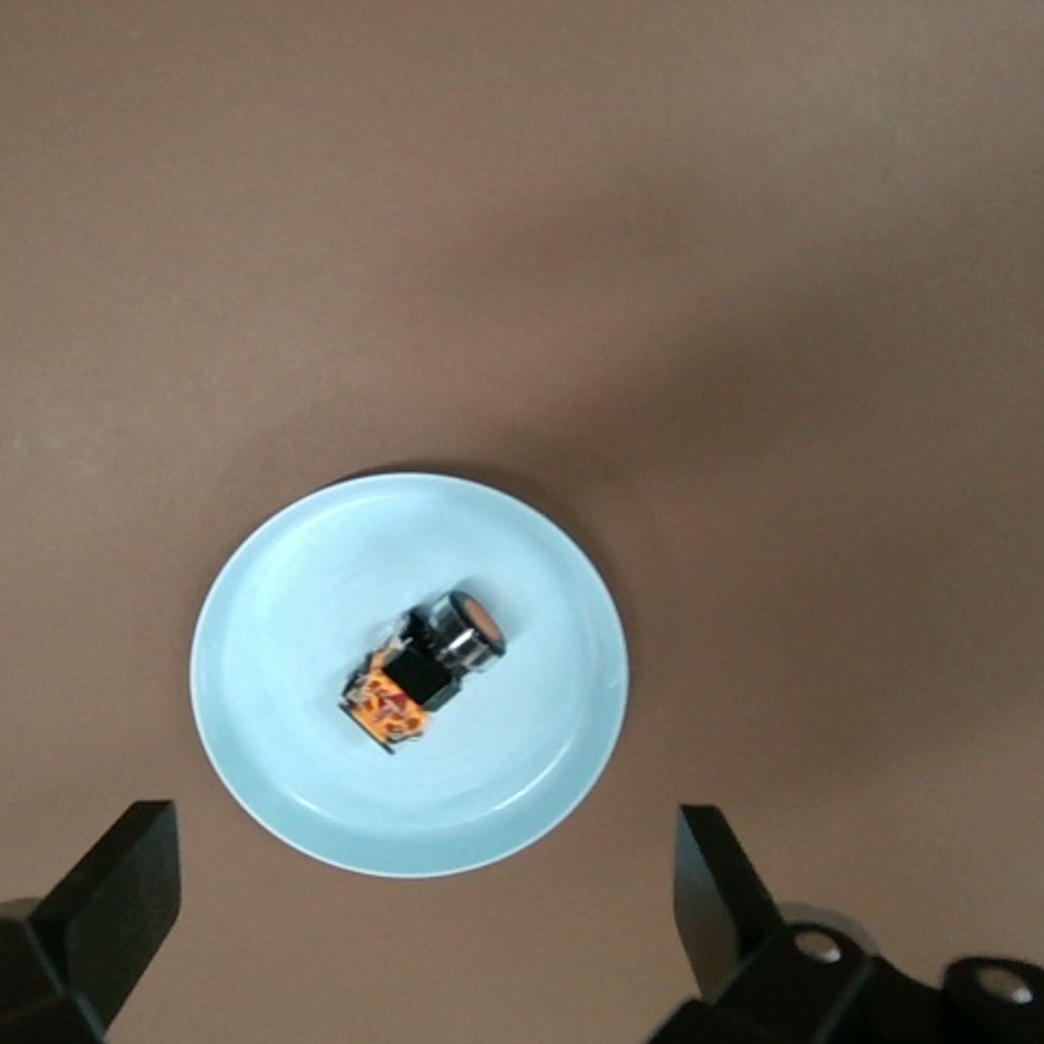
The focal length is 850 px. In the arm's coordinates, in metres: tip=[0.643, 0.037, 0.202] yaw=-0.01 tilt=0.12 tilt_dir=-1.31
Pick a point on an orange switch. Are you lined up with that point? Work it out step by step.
Orange switch: pixel (427, 666)
Where the gripper would land: (441, 580)
Error right in the image ~ -0.006 m
Error up in the image ~ -0.030 m
Image right, in the arm's axes = (cos(yaw), sin(yaw)) = (cos(-0.01), sin(-0.01)) = (1.000, -0.010)
Image up, in the arm's axes = (-sin(yaw), cos(yaw)) = (0.010, 1.000)
Move = error right * image right + error up * image up = -0.006 * (1.000, -0.010) + (-0.030) * (0.010, 1.000) = (-0.006, -0.030) m
Goal = tip + move = (0.643, 0.037) + (-0.006, -0.030) = (0.637, 0.007) m
Distance to move = sqrt((-0.006)**2 + (-0.030)**2) = 0.031 m
Lined up (within 0.02 m)? 0.031 >= 0.02, so no
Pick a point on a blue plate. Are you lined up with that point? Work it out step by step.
Blue plate: pixel (290, 653)
Where the gripper would land: (441, 580)
Error right in the image ~ -0.067 m
Error up in the image ~ -0.032 m
Image right, in the arm's axes = (cos(yaw), sin(yaw)) = (cos(-0.01), sin(-0.01)) = (1.000, -0.010)
Image up, in the arm's axes = (-sin(yaw), cos(yaw)) = (0.010, 1.000)
Move = error right * image right + error up * image up = -0.067 * (1.000, -0.010) + (-0.032) * (0.010, 1.000) = (-0.067, -0.031) m
Goal = tip + move = (0.643, 0.037) + (-0.067, -0.031) = (0.576, 0.006) m
Distance to move = sqrt((-0.067)**2 + (-0.031)**2) = 0.074 m
Lined up (within 0.02 m)? 0.074 >= 0.02, so no
